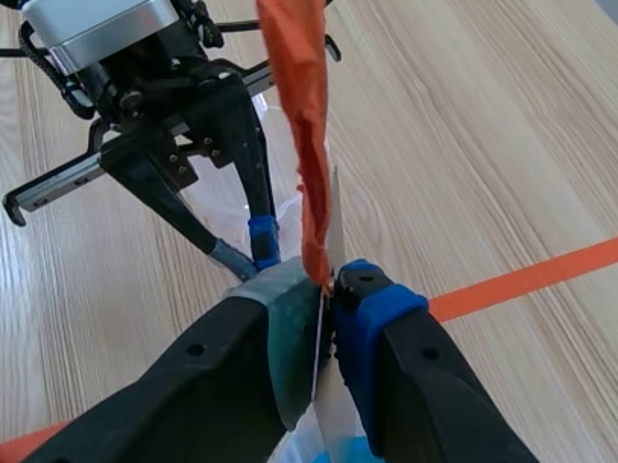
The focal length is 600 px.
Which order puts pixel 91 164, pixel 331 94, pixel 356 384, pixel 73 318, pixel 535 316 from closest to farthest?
pixel 356 384, pixel 91 164, pixel 535 316, pixel 73 318, pixel 331 94

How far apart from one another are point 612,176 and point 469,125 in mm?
128

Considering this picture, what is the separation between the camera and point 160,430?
0.241 ft

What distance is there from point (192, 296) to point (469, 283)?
203mm

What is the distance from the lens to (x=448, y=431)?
0.069 meters

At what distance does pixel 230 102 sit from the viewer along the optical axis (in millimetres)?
278

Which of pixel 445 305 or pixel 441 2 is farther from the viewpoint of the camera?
pixel 441 2

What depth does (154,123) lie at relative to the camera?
0.914 ft

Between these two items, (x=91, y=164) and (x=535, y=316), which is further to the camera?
(x=535, y=316)

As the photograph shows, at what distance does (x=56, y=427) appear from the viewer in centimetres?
39.3

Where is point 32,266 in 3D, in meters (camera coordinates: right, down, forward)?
(-0.208, 0.027, 0.478)

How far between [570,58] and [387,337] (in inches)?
21.51

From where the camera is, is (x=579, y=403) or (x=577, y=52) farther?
(x=577, y=52)

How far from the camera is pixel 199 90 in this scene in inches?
10.95

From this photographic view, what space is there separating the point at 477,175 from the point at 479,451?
1.436 ft

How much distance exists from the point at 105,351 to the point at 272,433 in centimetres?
35.1

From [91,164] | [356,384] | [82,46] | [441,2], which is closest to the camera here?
[356,384]

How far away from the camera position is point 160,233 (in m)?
0.481

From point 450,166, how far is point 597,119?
0.144 metres

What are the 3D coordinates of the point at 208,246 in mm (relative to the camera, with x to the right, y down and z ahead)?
(-43, 7, 270)

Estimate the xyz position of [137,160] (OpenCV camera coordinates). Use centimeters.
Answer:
(-7.4, -3.1, 27.4)

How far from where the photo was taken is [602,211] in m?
0.445

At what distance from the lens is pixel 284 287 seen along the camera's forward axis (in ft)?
0.354
